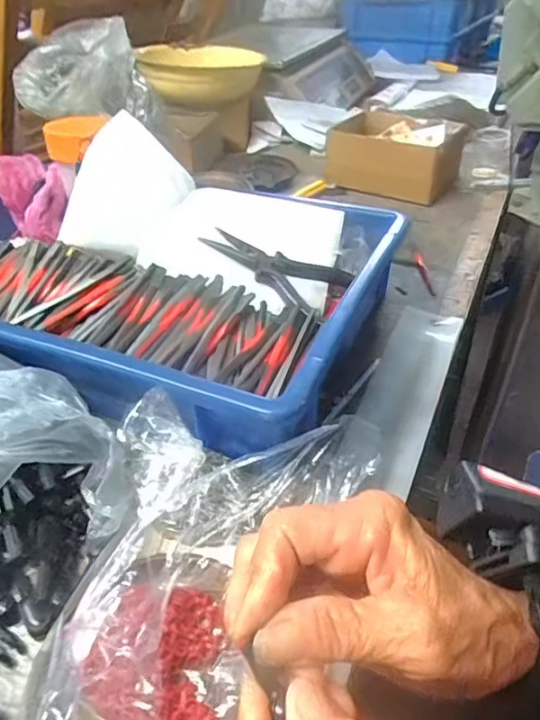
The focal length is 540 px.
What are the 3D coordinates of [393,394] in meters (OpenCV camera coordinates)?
(0.093, 0.026, 0.410)

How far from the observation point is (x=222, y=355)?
0.376m

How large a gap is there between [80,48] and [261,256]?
1.463ft

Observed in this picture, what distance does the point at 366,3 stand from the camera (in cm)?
112.3

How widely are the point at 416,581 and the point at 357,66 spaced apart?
1093 millimetres

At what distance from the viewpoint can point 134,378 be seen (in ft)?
1.076

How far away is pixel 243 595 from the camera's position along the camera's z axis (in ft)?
0.645

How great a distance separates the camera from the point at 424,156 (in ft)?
2.033

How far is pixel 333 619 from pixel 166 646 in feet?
0.387

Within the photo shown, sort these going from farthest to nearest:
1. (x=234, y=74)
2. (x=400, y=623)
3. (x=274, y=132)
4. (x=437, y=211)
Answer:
(x=274, y=132), (x=234, y=74), (x=437, y=211), (x=400, y=623)

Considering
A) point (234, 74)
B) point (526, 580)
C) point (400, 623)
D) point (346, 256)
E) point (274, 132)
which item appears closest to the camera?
point (400, 623)

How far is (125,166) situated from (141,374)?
10.02 inches

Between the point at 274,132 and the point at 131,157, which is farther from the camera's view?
the point at 274,132

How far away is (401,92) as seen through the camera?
989 mm

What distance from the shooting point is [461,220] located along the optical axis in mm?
634

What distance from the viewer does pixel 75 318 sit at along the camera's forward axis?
1.345ft

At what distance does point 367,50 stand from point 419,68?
0.694ft

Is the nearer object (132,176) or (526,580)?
(526,580)

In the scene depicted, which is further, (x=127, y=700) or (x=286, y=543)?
(x=127, y=700)

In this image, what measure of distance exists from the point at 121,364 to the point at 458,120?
582mm

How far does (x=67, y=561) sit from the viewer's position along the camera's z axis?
1.016ft

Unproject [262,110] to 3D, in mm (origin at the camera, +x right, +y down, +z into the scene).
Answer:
(-11, -374, 814)

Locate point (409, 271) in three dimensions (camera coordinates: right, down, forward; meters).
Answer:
(0.140, -0.089, 0.547)
